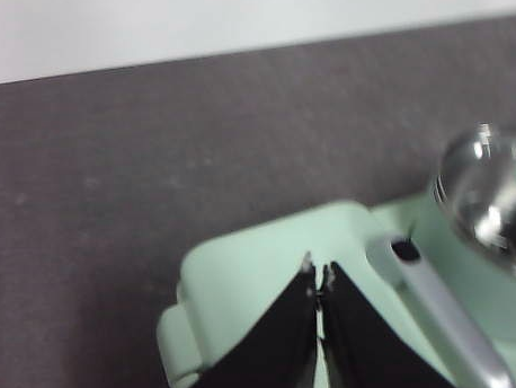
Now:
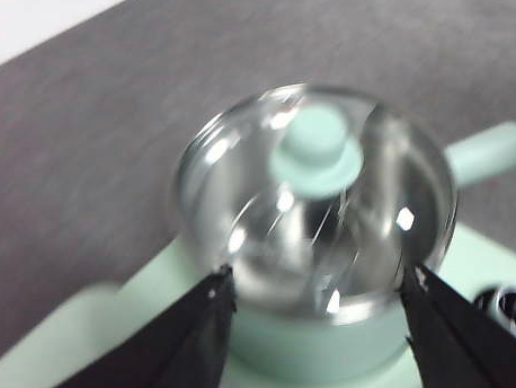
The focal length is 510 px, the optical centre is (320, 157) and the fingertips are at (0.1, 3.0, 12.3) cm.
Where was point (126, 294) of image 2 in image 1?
[374, 216]
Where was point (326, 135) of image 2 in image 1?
out of view
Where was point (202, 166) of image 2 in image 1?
[466, 153]
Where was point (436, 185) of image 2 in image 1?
out of view
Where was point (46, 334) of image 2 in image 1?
[324, 216]
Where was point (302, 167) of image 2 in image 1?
out of view
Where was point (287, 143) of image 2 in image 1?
out of view
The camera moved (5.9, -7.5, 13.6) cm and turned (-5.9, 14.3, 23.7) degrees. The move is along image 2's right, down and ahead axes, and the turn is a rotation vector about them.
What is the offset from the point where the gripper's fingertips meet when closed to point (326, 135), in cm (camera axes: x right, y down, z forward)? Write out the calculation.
Match in image 1: out of view, so can't triangulate
Estimated depth ≈ 26.2 cm
Right of the camera = (x − centre x) × depth ÷ focal length = (326 − 320) × 26.2 ÷ 510 = 0.3 cm
Down from the camera = (y − centre y) × depth ÷ focal length = (135 − 157) × 26.2 ÷ 510 = -1.1 cm
Offset = (right, down, depth) − fingertips = (0.3, -1.1, 26.2) − (0.1, 3.0, 12.3) = (0.2, -4.1, 13.9) cm
Between the fingers? no
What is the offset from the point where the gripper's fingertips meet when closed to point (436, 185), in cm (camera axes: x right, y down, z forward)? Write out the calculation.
Match in image 1: out of view, so can't triangulate
Estimated depth ≈ 31.5 cm
Right of the camera = (x − centre x) × depth ÷ focal length = (436 − 320) × 31.5 ÷ 510 = 7.2 cm
Down from the camera = (y − centre y) × depth ÷ focal length = (185 − 157) × 31.5 ÷ 510 = 1.7 cm
Offset = (right, down, depth) − fingertips = (7.2, 1.7, 31.5) − (0.1, 3.0, 12.3) = (7.1, -1.3, 19.2) cm
Between the fingers? no
